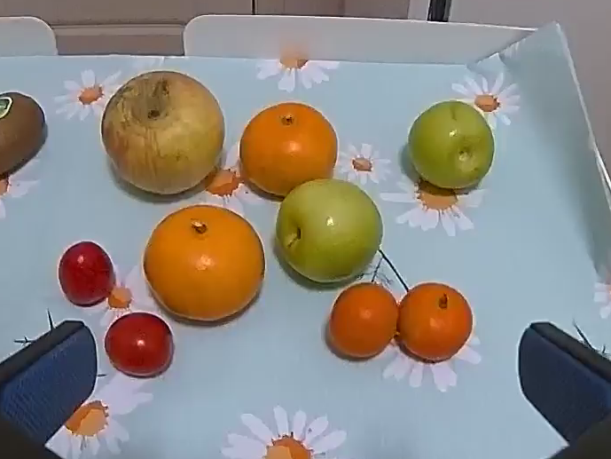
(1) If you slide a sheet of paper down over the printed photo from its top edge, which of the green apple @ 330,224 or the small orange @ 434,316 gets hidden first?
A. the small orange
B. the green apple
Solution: B
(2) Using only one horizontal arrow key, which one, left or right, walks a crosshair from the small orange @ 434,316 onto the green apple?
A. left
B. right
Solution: A
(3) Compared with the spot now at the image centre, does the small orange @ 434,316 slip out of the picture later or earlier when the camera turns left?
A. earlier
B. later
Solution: A
